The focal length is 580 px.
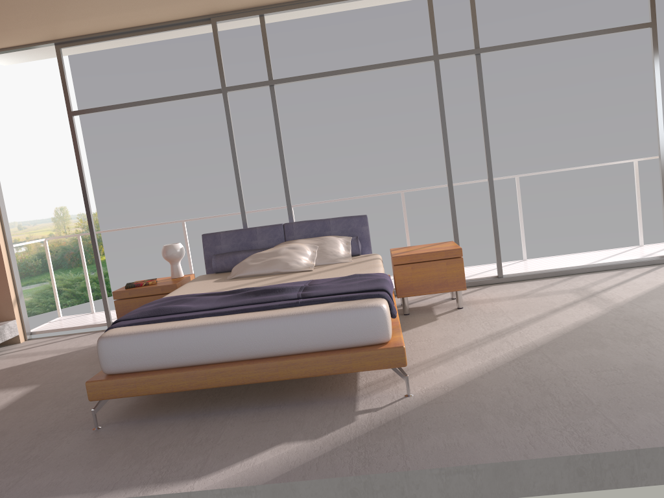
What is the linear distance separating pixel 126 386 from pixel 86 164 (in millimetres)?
22735

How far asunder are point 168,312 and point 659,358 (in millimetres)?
3103

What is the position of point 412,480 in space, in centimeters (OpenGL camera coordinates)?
(36, -103, -257)

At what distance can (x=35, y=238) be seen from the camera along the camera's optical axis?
73.7 feet

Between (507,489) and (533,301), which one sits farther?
(533,301)

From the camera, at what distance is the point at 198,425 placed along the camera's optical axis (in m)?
3.41

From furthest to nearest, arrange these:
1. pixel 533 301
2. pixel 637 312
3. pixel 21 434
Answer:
pixel 533 301
pixel 637 312
pixel 21 434

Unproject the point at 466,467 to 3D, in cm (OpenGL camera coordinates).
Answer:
(59, -97, -254)

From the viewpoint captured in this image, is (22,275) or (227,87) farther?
(22,275)

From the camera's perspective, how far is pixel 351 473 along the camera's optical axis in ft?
8.57

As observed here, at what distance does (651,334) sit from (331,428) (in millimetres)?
2344

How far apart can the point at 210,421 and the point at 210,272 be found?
8.31ft

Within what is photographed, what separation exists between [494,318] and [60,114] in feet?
75.3

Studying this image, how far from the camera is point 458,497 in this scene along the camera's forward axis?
256cm

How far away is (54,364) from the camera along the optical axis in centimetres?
528

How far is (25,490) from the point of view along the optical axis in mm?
2877

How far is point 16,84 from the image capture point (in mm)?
22045

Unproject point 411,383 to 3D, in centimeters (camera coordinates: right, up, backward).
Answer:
(50, -84, -360)

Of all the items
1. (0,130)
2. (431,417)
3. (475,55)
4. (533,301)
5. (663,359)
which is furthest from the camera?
(0,130)

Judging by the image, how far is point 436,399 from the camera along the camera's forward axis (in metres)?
3.31

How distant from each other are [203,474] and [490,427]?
1428 mm

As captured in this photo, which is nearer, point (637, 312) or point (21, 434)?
point (21, 434)

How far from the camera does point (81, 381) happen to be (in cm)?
462
